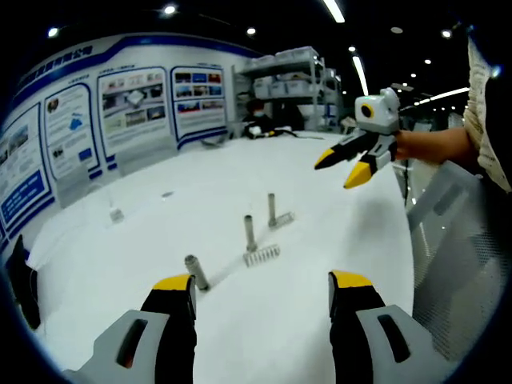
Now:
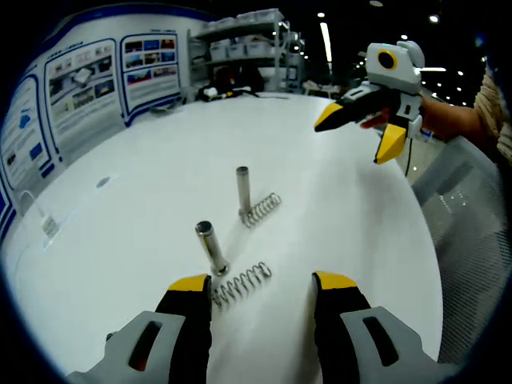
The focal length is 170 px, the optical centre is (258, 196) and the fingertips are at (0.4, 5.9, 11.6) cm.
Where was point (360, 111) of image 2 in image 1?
[350, 152]
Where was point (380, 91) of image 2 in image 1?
[366, 135]
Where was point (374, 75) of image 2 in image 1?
[361, 123]
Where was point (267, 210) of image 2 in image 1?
[285, 221]
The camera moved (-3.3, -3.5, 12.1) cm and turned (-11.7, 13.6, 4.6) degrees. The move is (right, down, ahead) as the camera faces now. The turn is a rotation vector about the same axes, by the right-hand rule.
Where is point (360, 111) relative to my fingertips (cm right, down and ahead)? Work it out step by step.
Same point in image 1: (350, 152)
Lens distortion: too large to triangulate
Estimated depth ~ 16.6 cm
Right of the camera ~ 12.8 cm
Down from the camera ~ -10.6 cm
From the fingertips = (right, down, depth) - fingertips = (12.8, -10.6, 16.6) - (0.4, 5.9, 11.6) = (12.4, -16.5, 5.0) cm
Between the fingers? no
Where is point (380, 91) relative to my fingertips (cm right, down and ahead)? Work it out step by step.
Same point in image 1: (366, 135)
Lens distortion: too large to triangulate
Estimated depth ~ 14.7 cm
Right of the camera ~ 15.9 cm
Down from the camera ~ -13.6 cm
From the fingertips = (right, down, depth) - fingertips = (15.9, -13.6, 14.7) - (0.4, 5.9, 11.6) = (15.5, -19.5, 3.1) cm
Between the fingers? no
